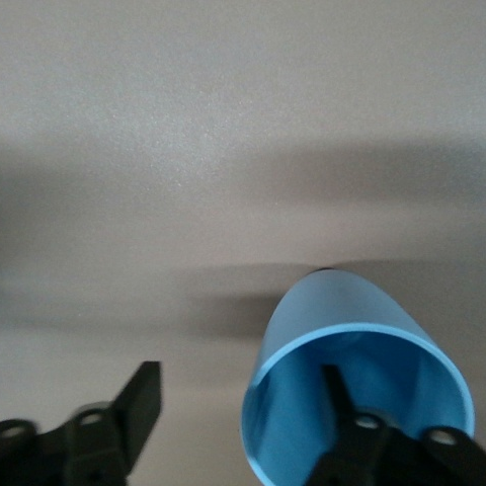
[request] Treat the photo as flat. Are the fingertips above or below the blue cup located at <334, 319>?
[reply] below
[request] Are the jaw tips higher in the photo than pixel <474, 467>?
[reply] yes
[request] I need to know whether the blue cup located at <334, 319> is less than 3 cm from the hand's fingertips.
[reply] no
